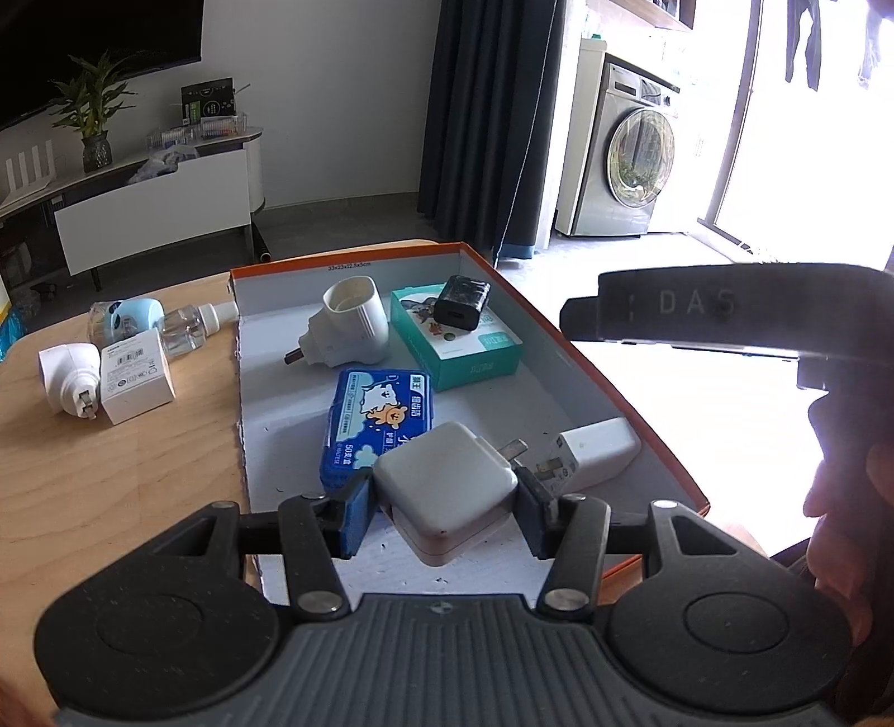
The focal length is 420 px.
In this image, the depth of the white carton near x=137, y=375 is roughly 24.1 cm.
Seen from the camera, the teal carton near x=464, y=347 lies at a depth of 28.6 cm.
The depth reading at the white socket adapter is 26.8 cm.
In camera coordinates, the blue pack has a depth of 22.6 cm.
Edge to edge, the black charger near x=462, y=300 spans 3.3 cm.
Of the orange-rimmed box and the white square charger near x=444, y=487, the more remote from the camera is the orange-rimmed box.
